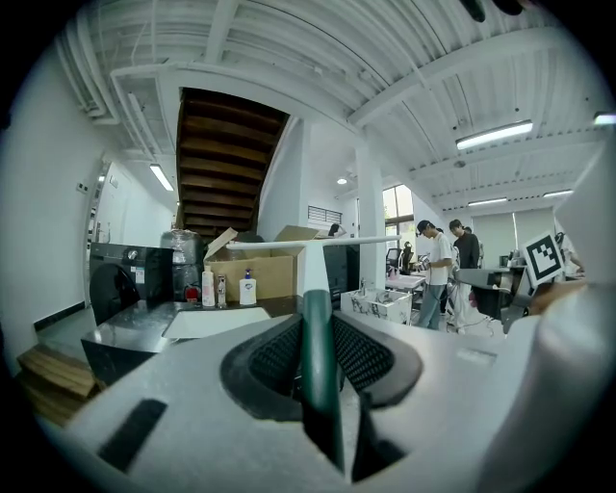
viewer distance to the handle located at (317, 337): 0.09 m
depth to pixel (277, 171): 1.95 m
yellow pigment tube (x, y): Not in frame
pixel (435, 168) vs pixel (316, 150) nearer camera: Pixel (435, 168)
